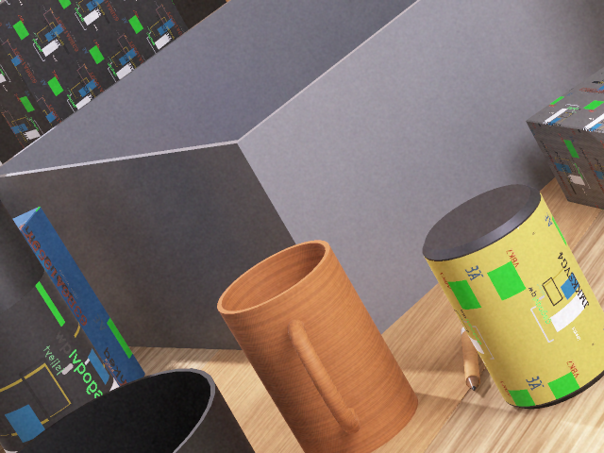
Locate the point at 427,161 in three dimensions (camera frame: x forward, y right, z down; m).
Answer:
(1.270, 0.088, -0.045)

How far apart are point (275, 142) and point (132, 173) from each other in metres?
0.154

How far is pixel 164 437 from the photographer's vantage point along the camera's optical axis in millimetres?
1124

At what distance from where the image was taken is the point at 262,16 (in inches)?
65.82

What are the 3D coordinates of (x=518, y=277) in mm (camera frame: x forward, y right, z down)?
(990, 118, 28)

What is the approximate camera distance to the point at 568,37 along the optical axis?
53.17 inches

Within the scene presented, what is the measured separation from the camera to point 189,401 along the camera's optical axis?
1.100 m

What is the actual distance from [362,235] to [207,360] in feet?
0.662

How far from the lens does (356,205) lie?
123.4 cm

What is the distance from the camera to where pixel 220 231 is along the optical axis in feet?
4.162

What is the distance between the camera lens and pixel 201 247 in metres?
1.303

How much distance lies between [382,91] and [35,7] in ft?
1.457

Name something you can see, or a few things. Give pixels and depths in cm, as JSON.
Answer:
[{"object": "can", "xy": [519, 295], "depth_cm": 99.3}, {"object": "mug", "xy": [318, 351], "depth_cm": 106.6}]

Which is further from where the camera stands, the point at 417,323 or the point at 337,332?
the point at 417,323

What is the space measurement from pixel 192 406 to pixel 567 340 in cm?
23.9

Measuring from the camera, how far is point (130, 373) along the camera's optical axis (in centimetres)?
139.7

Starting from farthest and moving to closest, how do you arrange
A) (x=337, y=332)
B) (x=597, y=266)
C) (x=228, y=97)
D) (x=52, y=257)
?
1. (x=228, y=97)
2. (x=52, y=257)
3. (x=597, y=266)
4. (x=337, y=332)

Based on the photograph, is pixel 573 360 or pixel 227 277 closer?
pixel 573 360
